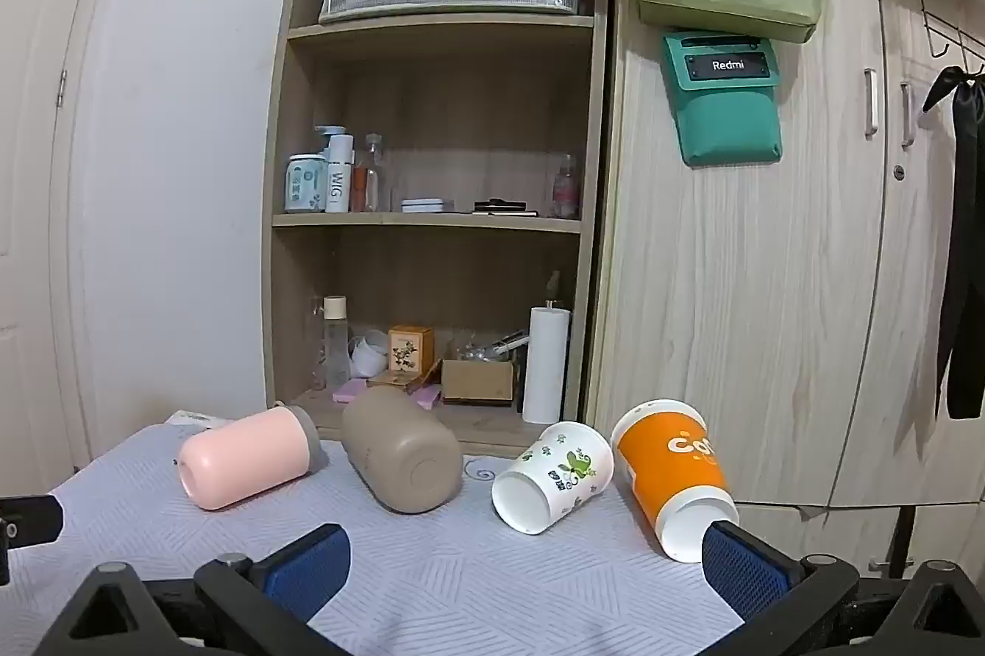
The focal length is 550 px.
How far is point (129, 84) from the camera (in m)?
0.952
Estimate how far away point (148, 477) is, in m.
0.402
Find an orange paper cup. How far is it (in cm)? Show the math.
Location: (674, 474)
Opposite edges: (634, 498), (718, 462)
Size in pixels = √((718 − 634)² + (498 − 462)²) = 91 px
Real size ≈ 6.9 cm
Depth = focal length × real size ÷ size in pixels = 550 × 6.9 ÷ 91 = 41.7 cm
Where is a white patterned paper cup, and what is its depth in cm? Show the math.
Location: (552, 476)
Opposite edges: (507, 525), (600, 434)
Size in pixels = √((600 − 507)² + (525 − 434)²) = 130 px
Real size ≈ 10.0 cm
Depth = focal length × real size ÷ size in pixels = 550 × 10.0 ÷ 130 = 42.3 cm
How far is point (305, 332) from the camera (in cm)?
88.7
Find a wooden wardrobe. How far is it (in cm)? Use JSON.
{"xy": [825, 262], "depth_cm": 62.6}
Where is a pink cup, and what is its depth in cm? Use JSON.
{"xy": [246, 456], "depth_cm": 37.9}
